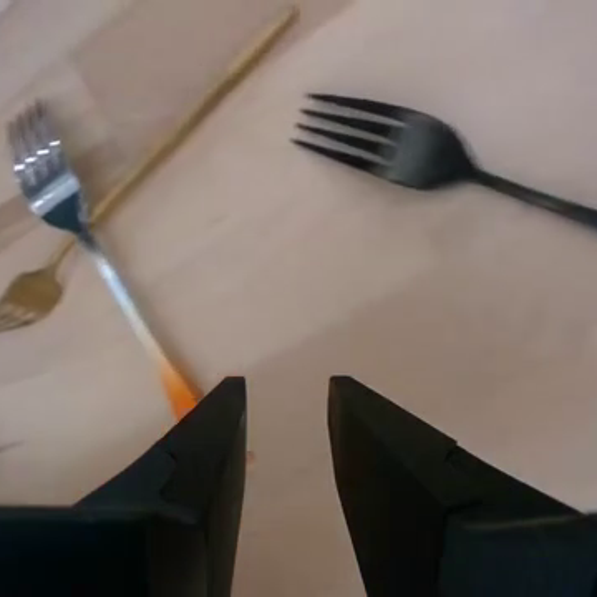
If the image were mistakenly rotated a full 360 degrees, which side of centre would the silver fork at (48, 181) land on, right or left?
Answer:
left
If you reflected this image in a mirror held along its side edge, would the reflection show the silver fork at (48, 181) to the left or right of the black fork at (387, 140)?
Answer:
right
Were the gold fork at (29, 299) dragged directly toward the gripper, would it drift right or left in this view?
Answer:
right
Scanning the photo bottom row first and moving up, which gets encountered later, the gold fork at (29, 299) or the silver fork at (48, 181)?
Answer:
the silver fork
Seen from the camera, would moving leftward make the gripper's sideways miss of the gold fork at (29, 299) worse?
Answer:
no
